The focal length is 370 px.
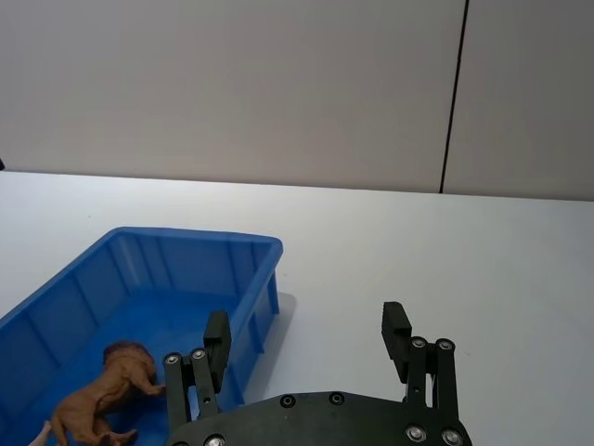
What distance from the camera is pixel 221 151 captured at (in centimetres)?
58.4

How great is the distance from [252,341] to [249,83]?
371mm

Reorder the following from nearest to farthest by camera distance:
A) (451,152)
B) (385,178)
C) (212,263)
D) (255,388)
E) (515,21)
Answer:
(255,388), (212,263), (515,21), (451,152), (385,178)

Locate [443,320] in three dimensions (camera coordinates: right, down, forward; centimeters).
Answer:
(13.1, 8.6, 32.5)

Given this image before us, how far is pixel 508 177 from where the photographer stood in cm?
49.5

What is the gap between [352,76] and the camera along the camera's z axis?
18.90 inches

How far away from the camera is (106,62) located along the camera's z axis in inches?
21.45

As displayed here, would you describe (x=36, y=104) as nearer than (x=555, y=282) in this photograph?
No

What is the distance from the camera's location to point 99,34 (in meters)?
0.524

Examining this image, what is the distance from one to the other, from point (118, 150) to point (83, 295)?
15.17 inches

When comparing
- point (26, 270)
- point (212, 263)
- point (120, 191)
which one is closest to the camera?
point (212, 263)

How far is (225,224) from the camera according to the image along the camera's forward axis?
0.494 metres

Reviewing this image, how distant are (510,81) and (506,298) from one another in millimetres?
266

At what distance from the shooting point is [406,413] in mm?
104

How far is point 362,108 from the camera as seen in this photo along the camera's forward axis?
0.498m

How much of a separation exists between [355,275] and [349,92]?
255 mm

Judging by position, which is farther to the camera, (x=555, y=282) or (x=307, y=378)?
(x=555, y=282)

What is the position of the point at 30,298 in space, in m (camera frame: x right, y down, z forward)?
(-0.202, 0.057, 0.275)

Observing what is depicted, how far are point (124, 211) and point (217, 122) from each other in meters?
0.192

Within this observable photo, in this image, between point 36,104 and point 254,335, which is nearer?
point 254,335

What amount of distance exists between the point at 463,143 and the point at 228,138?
13.37 inches

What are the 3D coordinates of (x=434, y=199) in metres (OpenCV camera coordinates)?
(0.193, -0.033, 0.507)

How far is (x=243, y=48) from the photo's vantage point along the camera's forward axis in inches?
19.29
